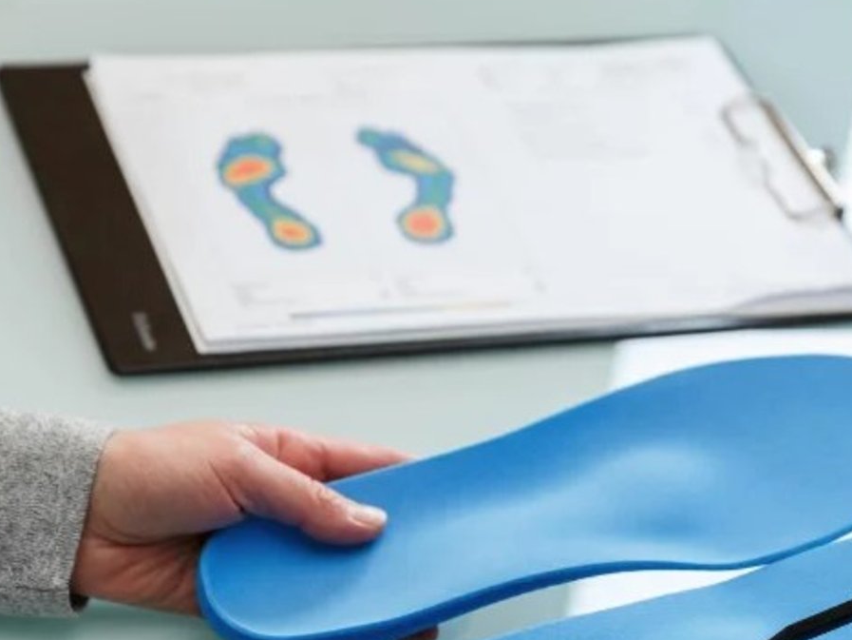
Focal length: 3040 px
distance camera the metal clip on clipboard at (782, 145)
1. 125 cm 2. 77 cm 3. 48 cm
1.

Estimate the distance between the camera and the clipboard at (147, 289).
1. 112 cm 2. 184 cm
1.

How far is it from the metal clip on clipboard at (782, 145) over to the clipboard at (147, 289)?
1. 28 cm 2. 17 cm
1.

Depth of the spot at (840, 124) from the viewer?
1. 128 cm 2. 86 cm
1.

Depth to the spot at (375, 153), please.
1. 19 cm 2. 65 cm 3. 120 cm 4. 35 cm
3.

